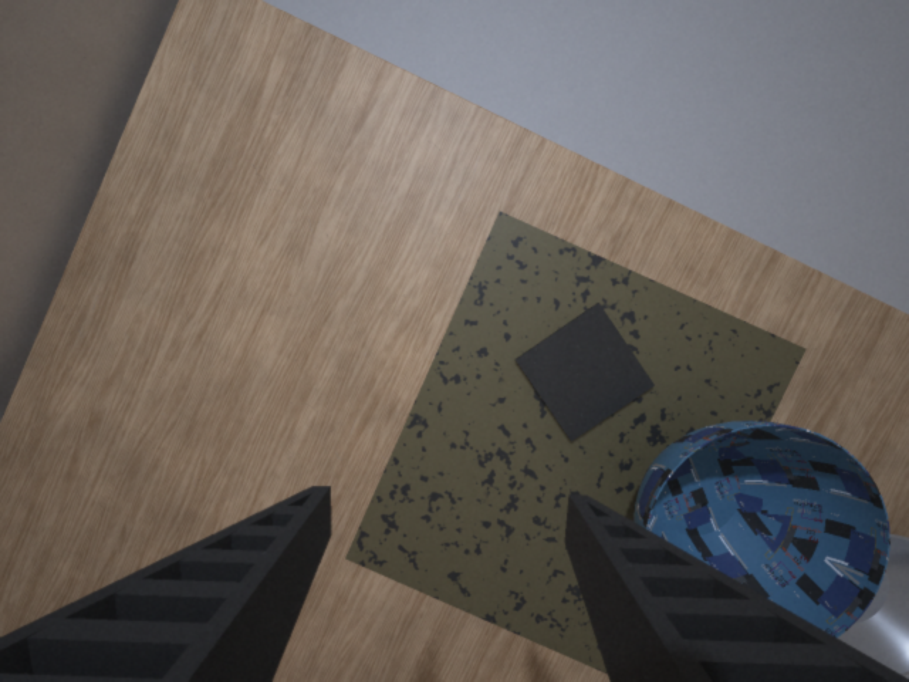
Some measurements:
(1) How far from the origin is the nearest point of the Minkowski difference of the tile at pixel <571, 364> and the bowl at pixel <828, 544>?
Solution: 5.0 centimeters
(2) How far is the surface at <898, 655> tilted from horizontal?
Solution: 46 deg
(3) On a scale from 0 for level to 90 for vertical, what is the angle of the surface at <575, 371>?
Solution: 0 deg
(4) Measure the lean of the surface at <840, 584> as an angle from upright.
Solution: 12 deg
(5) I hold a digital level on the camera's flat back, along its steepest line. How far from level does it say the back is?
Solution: 3 deg
